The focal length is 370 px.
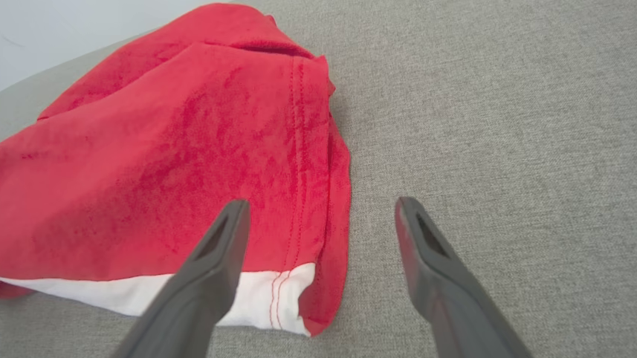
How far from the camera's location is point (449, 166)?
0.603 feet

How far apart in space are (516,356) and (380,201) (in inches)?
5.12

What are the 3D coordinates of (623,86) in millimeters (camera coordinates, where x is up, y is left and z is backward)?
(47, -154, -175)

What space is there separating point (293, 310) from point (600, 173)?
0.488 feet

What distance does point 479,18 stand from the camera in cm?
24.1

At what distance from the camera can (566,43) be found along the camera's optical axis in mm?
203

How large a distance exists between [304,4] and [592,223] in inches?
11.84

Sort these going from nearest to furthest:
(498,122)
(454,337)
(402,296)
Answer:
1. (454,337)
2. (402,296)
3. (498,122)

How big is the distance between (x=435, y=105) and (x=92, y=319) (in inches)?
9.33

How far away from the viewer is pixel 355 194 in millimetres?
194

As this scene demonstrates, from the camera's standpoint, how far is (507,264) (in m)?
0.150

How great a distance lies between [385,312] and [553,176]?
0.100m

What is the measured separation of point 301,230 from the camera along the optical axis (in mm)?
184

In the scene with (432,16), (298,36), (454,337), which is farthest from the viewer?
(298,36)

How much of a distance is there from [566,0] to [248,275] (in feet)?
0.836

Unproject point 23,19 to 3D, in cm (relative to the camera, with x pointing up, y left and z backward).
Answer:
(29.5, 54.6, -69.4)

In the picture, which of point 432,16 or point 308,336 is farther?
point 432,16

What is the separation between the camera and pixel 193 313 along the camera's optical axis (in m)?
0.073

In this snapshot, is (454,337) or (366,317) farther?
(366,317)

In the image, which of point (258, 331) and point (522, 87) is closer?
point (258, 331)

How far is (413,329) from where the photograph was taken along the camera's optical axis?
0.150 m

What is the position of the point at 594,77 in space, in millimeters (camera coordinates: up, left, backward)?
(54, -145, -183)

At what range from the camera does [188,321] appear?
0.233ft
